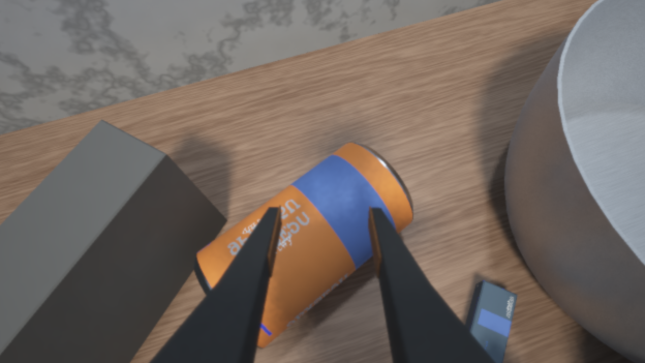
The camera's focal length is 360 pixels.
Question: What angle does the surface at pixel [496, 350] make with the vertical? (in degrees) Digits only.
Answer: 90

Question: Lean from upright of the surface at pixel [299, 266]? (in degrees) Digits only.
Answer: 60

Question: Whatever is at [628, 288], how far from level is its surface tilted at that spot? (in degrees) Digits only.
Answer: 89

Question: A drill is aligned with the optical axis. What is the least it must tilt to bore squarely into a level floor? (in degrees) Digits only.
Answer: 24

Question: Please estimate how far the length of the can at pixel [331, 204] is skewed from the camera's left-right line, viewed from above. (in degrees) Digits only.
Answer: 38

